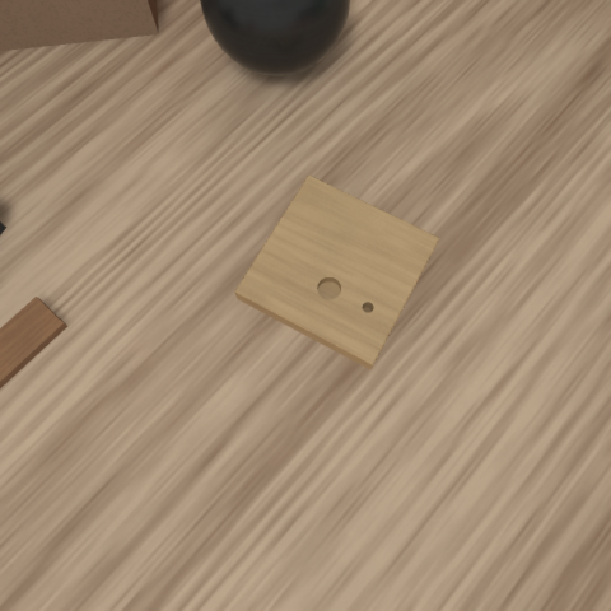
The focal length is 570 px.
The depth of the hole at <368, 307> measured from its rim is 0.8 cm.
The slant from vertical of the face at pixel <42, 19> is 0 degrees.
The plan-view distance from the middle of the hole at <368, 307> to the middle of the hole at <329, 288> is 1.9 cm.
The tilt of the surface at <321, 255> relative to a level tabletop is 0 degrees.
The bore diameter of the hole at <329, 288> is 1.1 cm.
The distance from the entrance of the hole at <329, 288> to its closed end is 0.6 cm.
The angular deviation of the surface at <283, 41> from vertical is 13 degrees.
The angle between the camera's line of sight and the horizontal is 71 degrees.
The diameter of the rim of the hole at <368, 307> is 0.5 cm.
